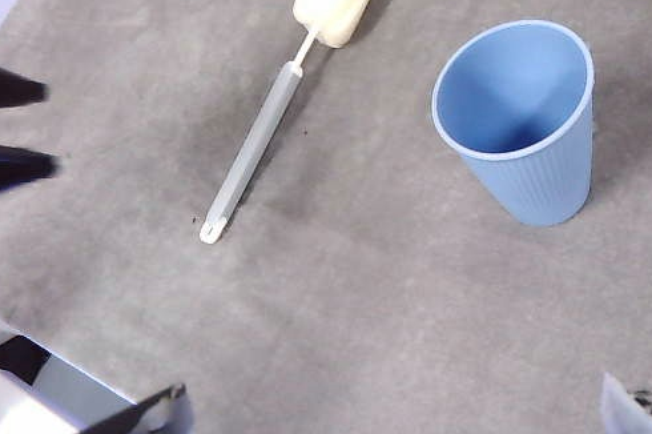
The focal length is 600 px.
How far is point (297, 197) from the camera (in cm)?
47.6
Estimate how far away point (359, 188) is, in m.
0.455
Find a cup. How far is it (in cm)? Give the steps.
Position in the image: (519, 119)
Opposite edges: (512, 21), (512, 216)
Apparent size = 216 - 21 = 195 px
Physical size ≈ 11.2 cm
Depth = focal length · physical size / apparent size = 600 · 11.2 / 195 = 34.5 cm
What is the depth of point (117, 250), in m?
0.534
